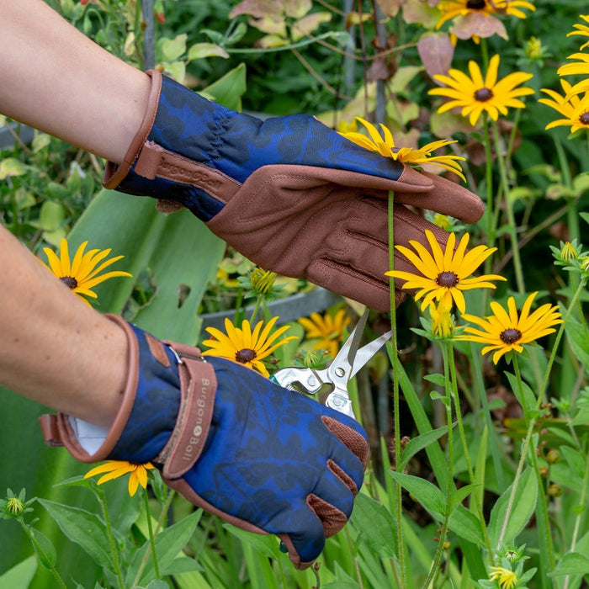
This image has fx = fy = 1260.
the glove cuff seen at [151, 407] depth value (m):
0.720
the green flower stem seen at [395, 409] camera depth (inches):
29.4
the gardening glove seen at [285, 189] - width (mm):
108
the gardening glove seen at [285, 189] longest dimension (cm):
23.1
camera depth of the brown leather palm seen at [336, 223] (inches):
36.0
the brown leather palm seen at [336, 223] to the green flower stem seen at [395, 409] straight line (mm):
210
